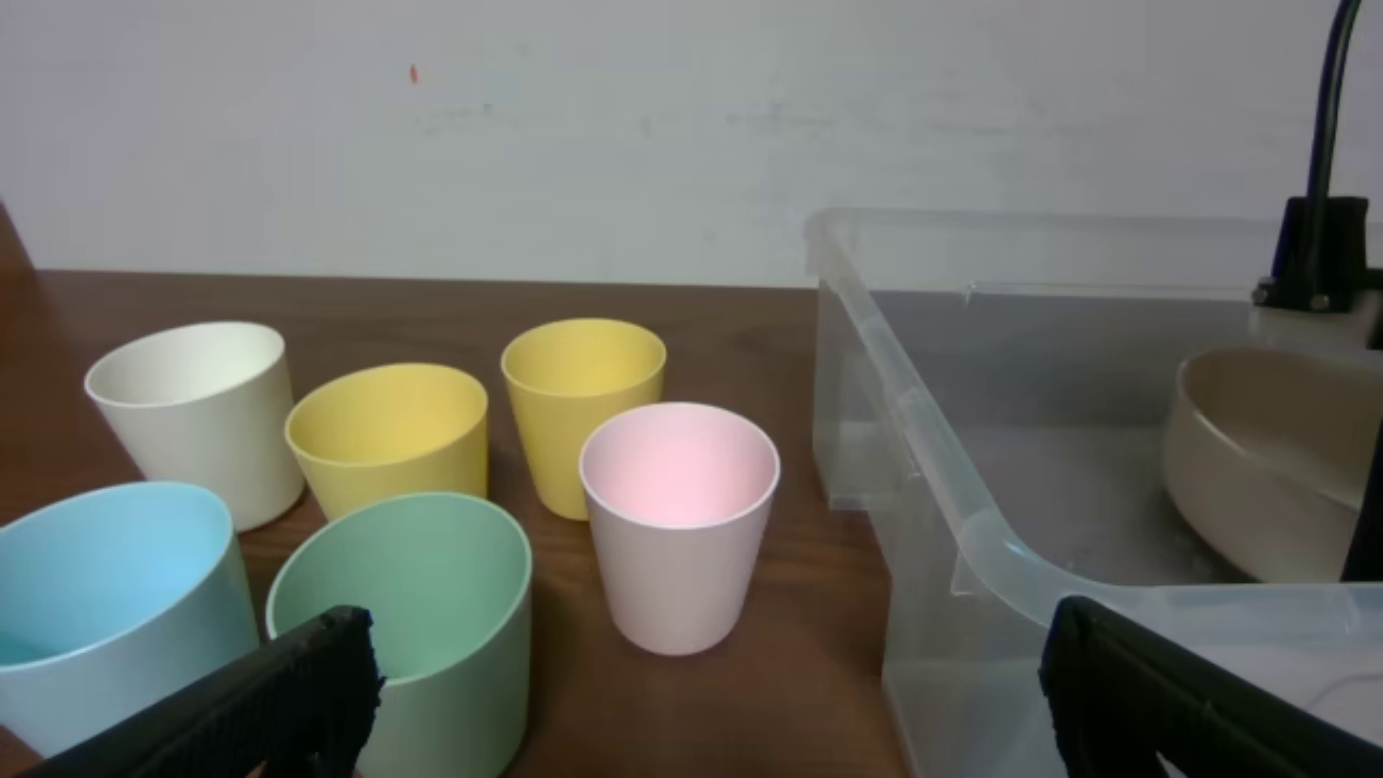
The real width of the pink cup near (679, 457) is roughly 0.06m.
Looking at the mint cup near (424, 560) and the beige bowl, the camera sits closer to the mint cup.
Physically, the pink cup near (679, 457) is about 0.10m in length.
